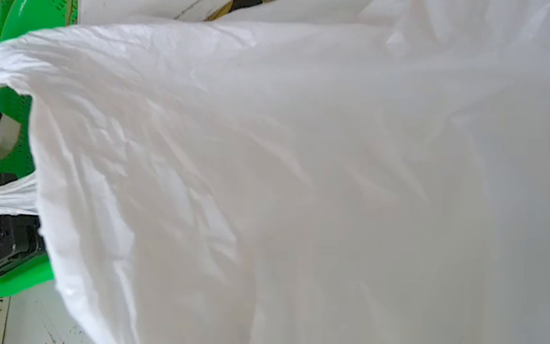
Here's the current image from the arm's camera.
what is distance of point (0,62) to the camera 18.6 cm.
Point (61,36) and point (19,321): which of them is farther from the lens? Point (19,321).
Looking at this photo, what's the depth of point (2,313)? 52.6 cm.
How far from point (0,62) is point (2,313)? 47.4 cm.
